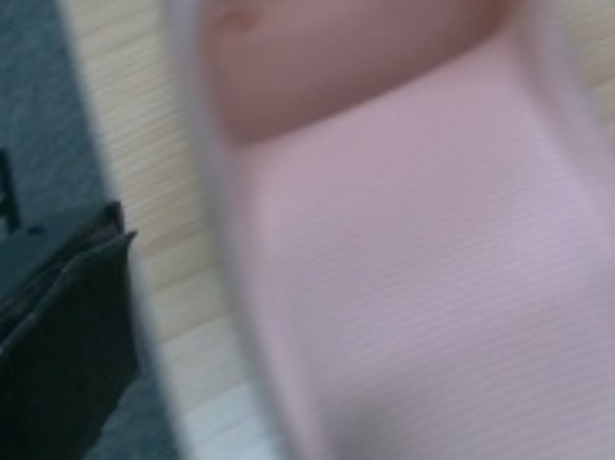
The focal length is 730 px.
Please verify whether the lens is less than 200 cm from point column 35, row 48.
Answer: Yes.
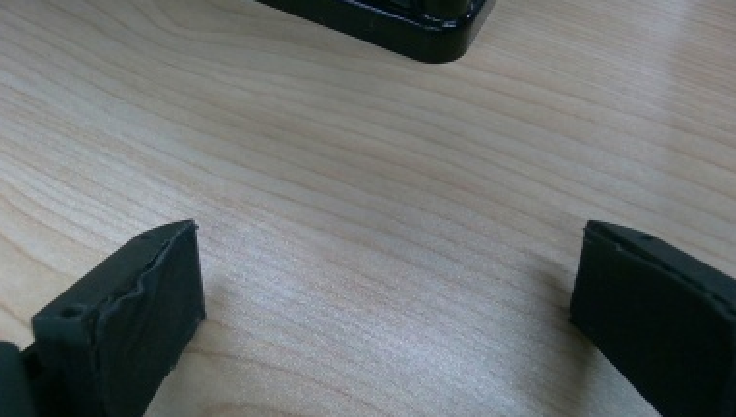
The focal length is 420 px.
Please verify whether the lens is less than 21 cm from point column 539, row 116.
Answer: Yes.
